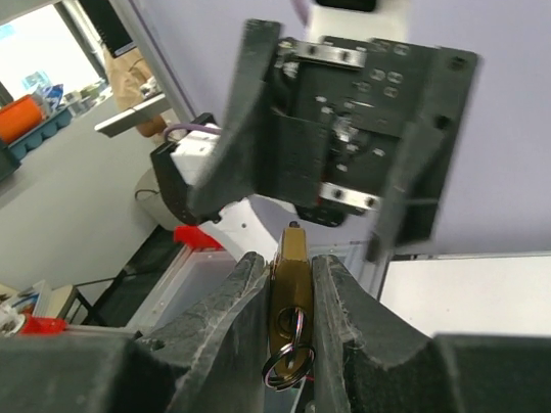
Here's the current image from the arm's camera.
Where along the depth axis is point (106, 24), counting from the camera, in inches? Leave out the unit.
34.8
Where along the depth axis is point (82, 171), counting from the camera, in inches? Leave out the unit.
101.2
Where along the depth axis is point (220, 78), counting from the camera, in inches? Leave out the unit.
31.3
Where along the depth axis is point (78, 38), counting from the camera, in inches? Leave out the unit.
118.2
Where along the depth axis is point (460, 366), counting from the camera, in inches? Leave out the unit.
1.2
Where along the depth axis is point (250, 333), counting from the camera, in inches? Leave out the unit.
3.0
